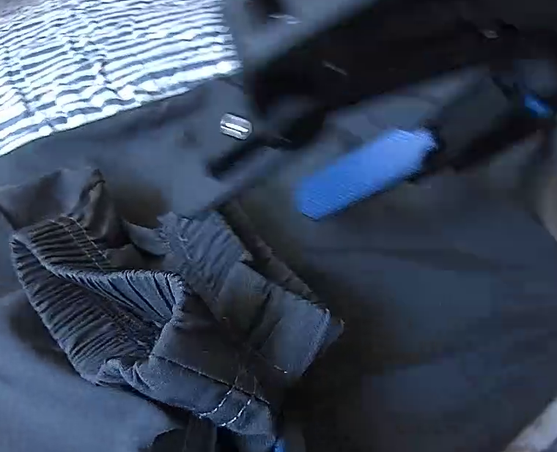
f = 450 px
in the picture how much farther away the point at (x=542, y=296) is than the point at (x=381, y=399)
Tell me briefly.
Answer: Around 1.4 inches deeper.
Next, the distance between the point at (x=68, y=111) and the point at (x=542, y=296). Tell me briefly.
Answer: Straight line: 13.0 inches.
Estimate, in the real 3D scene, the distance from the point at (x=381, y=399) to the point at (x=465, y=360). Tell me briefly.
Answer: Close to 1.6 inches.
